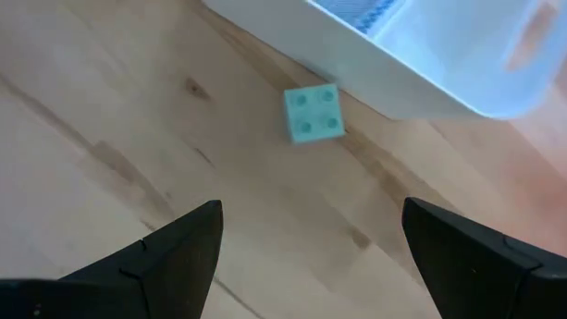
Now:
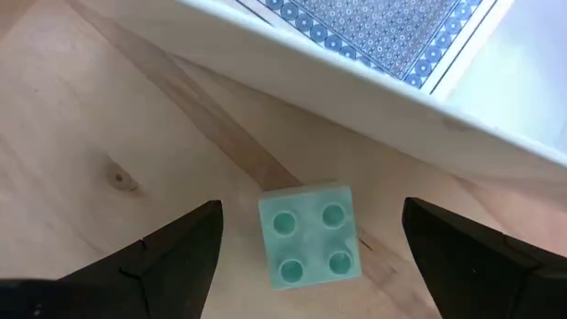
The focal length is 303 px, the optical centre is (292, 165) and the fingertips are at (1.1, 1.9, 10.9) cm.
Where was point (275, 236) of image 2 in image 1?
[295, 108]
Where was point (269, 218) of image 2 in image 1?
[291, 99]
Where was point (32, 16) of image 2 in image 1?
out of view
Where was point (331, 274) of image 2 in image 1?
[327, 128]
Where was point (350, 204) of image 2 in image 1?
[336, 92]
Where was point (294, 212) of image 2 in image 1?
[306, 95]
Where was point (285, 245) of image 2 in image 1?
[301, 115]
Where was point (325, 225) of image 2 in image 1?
[323, 101]
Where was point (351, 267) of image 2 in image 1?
[338, 125]
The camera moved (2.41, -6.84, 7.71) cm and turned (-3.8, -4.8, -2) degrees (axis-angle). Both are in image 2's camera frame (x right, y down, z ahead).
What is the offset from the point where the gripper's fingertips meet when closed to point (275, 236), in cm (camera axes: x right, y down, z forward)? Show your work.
Match in image 1: (295, 108)
Lens distortion: small
Corrected for the turn = (295, 108) rotated by (3.8, 4.8, 2) degrees = (323, 87)
Parallax in y = 87 - 236 = -149 px
Pixels from centre = 87 - 165 = -78 px
Depth = (focal length * move down - pixels from centre * move ahead) / parallax = (303 * (-6.84) - (-78) * 7.71) / (-149) = (-2072.52 - (-601.38)) / (-149) = -1471.14 / (-149) = 9.9 cm
Right of the camera = (x - centre x) * depth / focal length = (275 - 292) * 9.9 / 303 = -0.6 cm
Down from the camera = (y - centre y) * depth / focal length = (236 - 165) * 9.9 / 303 = 2.3 cm
Offset = (right, down, depth) - fingertips = (-0.6, 2.3, 9.9) - (1.1, 1.9, 10.9) = (-1.7, 0.4, -1.0) cm
Would the fingertips close on that exact spot? yes
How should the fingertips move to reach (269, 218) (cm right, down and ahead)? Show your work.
Match in image 1: (291, 99)
Lens distortion: small
Corrected for the turn = (291, 99) rotated by (3.8, 4.8, 2) degrees = (319, 78)
Parallax in y = 78 - 218 = -140 px
Pixels from centre = 78 - 165 = -87 px
Depth = (focal length * move down - pixels from centre * move ahead) / parallax = (303 * (-6.84) - (-87) * 7.71) / (-140) = (-2072.52 - (-670.77)) / (-140) = -1401.75 / (-140) = 10.0 cm
Right of the camera = (x - centre x) * depth / focal length = (269 - 292) * 10.0 / 303 = -0.8 cm
Down from the camera = (y - centre y) * depth / focal length = (218 - 165) * 10.0 / 303 = 1.7 cm
Offset = (right, down, depth) - fingertips = (-0.8, 1.7, 10.0) - (1.1, 1.9, 10.9) = (-1.9, -0.2, -0.9) cm
Would the fingertips close on that exact spot? yes
